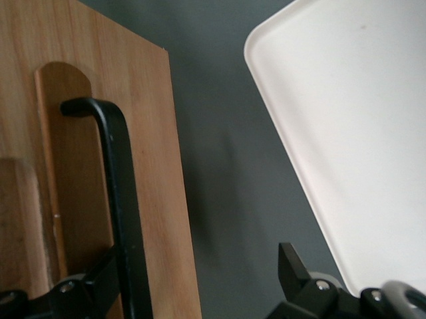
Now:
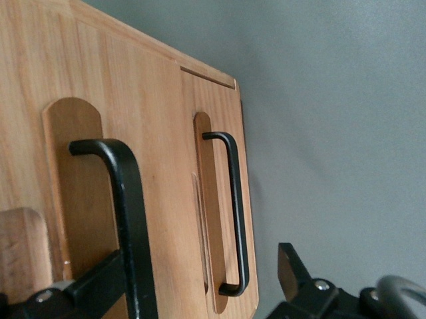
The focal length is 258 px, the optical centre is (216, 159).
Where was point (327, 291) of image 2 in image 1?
on the gripper
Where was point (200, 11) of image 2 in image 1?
hidden
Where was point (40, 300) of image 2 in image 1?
on the gripper
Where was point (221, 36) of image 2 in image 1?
hidden
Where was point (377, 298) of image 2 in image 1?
on the gripper
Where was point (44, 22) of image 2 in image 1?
out of view
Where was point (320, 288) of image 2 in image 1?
on the gripper
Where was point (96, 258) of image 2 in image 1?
on the gripper
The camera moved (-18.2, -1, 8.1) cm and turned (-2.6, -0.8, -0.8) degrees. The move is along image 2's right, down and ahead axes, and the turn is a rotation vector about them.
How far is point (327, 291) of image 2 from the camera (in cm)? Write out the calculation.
Match in image 1: it moves with the camera, so can't triangulate
Depth ~ 9.1 cm
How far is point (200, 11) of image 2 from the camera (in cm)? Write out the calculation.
Match in image 1: hidden, so can't triangulate
Depth ~ 37.9 cm
